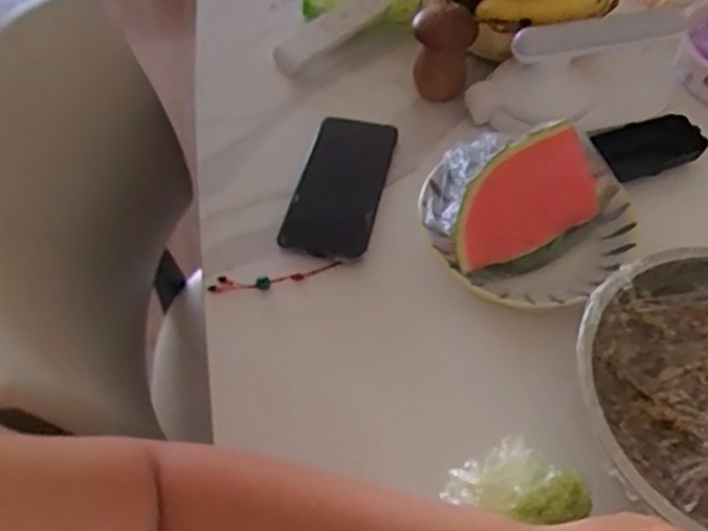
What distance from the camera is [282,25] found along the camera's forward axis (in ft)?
2.33

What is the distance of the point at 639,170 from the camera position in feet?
1.91

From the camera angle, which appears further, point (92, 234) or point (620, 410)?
point (92, 234)

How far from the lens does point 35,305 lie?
1.12 metres

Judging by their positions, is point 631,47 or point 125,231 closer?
point 631,47

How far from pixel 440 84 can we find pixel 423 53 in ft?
0.14

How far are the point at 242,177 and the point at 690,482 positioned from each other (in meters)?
0.43

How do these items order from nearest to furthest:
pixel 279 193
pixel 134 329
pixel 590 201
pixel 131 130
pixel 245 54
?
pixel 590 201, pixel 279 193, pixel 245 54, pixel 131 130, pixel 134 329

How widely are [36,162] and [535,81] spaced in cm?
82.2

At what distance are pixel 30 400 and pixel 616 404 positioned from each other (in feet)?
1.24

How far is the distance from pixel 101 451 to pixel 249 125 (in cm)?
38.2

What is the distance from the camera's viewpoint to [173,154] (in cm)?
107.0

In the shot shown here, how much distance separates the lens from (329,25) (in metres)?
0.68

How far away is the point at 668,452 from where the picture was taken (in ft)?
1.32

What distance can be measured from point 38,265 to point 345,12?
0.72m

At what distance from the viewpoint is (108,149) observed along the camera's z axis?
1.04 m

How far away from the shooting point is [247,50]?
0.71 metres

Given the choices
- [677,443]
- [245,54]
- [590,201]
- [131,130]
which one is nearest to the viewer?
[677,443]

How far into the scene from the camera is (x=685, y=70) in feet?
2.04

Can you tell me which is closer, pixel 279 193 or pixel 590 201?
pixel 590 201

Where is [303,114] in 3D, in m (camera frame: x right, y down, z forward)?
(-0.050, -0.149, 0.650)

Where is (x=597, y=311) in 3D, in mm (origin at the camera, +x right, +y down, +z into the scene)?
(162, 30, 432)

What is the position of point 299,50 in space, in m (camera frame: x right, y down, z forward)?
(-0.057, -0.224, 0.685)
